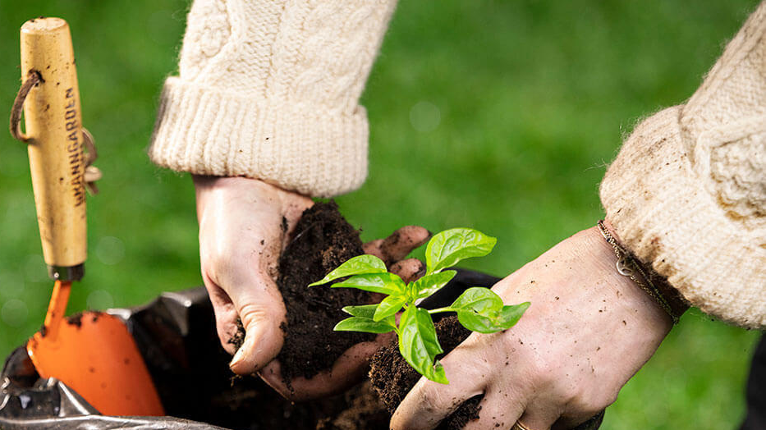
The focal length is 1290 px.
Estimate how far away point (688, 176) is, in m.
0.62
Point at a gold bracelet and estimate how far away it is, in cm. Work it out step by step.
Position in the image: (641, 276)
Edges: (596, 223), (680, 318)
Apparent size = √((680 - 596)² + (318 - 223)²) = 127 px
Physical size ≈ 6.3 cm
Depth = focal length · physical size / apparent size = 1290 · 6.3 / 127 = 64.0 cm
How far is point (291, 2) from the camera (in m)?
0.76
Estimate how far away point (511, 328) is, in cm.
64.1
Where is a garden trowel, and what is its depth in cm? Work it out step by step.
Position in the image: (65, 235)
Edges: (33, 20), (103, 413)
Apparent size = √((103 - 33)² + (413 - 20)²) = 399 px
Physical size ≈ 24.5 cm
Depth = focal length · physical size / apparent size = 1290 · 24.5 / 399 = 79.2 cm
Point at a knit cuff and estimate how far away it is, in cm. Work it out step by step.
Position in the image: (259, 141)
Edges: (157, 121), (366, 158)
Apparent size = √((366 - 157)² + (158 - 121)²) = 212 px
Physical size ≈ 12.7 cm
Depth = focal length · physical size / apparent size = 1290 · 12.7 / 212 = 77.3 cm
